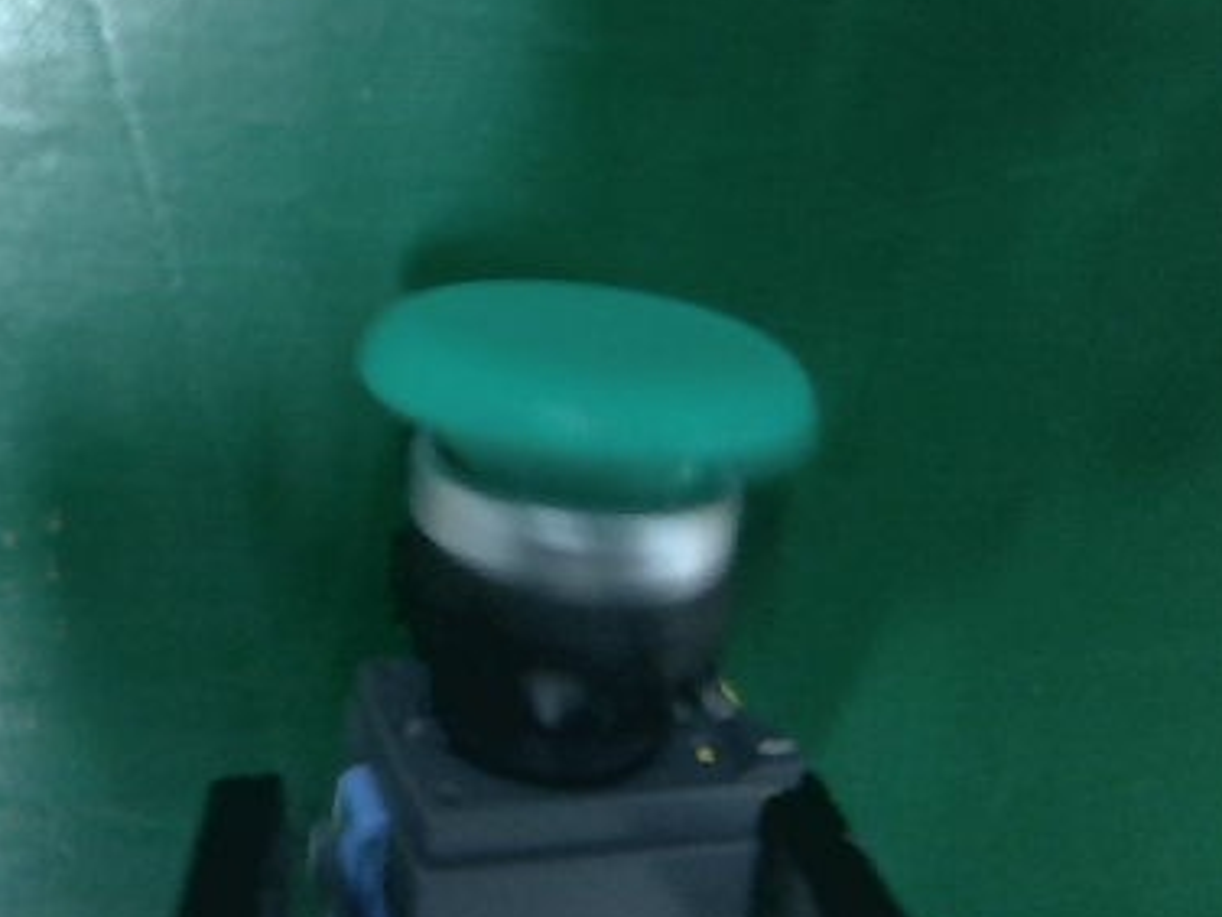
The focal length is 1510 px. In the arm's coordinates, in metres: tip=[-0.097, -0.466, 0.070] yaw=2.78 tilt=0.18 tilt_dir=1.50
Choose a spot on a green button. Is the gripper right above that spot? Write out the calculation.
Green button: at (573, 395)
Spot straight below the gripper: (509, 858)
Error right in the image ≈ 0.005 m
Error up in the image ≈ 0.055 m
Image right, in the arm's axes = (cos(yaw), sin(yaw)) = (cos(2.78), sin(2.78)) = (-0.935, 0.354)
Image up, in the arm's axes = (-sin(yaw), cos(yaw)) = (-0.354, -0.935)
Move = error right × image right + error up × image up = 0.005 × (-0.935, 0.354) + 0.055 × (-0.354, -0.935) = (-0.024, -0.050) m
Target = tip + move = (-0.097, -0.466) + (-0.024, -0.050) = (-0.121, -0.516) m
Distance to move = √((-0.024)² + (-0.050)²) = 0.055 m
Lined up (within 0.02 m)? 0.055 ≥ 0.02, so no
